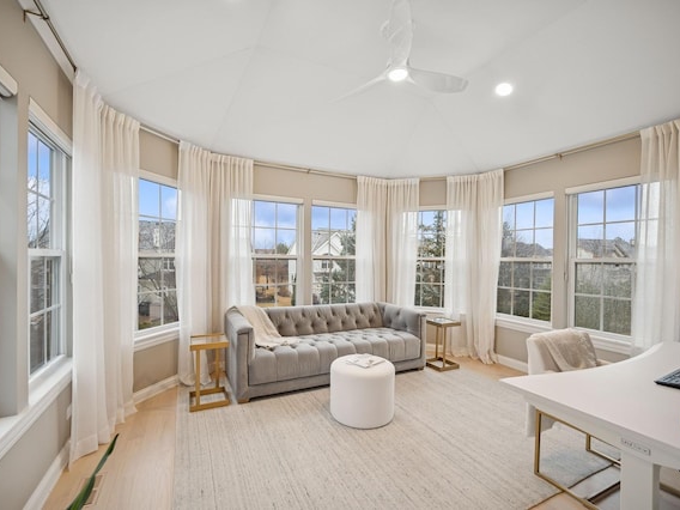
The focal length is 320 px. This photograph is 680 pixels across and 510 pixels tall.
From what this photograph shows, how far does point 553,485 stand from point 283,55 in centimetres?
388

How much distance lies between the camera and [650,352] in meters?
2.35

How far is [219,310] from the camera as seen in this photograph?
3852mm

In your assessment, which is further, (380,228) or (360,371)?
(380,228)

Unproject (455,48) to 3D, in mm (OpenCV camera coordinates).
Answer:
(1025, -1846, 2931)

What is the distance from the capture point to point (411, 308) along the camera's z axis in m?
4.78

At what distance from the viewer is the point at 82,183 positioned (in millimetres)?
2219

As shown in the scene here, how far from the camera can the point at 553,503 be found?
6.32 feet

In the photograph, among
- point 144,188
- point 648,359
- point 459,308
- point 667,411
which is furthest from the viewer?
point 459,308

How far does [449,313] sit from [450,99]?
2873 mm

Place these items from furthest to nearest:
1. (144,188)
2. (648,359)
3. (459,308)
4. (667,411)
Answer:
(459,308) → (144,188) → (648,359) → (667,411)

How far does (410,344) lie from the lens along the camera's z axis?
396 centimetres

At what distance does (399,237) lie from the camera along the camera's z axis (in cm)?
503

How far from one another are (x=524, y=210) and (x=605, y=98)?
162 cm

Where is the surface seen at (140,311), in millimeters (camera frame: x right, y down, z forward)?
(-2071, 588, 3271)

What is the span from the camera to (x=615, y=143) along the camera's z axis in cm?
347

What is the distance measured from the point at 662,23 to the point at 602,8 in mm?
419

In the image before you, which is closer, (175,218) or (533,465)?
(533,465)

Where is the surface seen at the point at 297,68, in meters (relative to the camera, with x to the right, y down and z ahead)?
(-0.42, -1.82, 3.15)

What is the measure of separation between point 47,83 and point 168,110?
114 centimetres

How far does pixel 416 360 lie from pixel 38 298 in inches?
145

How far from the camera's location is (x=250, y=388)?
311 centimetres

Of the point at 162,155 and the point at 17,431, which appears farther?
the point at 162,155
